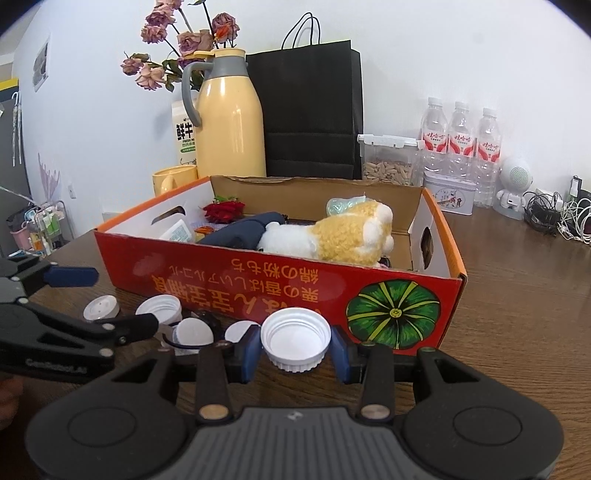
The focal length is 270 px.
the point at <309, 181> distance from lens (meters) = 0.37
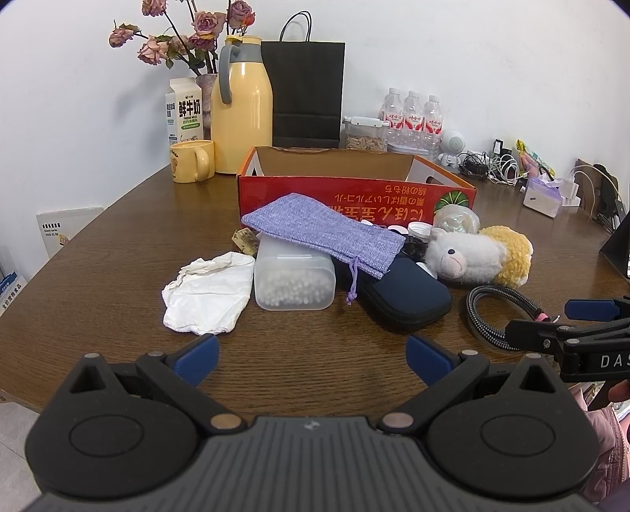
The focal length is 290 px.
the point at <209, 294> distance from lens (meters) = 0.24
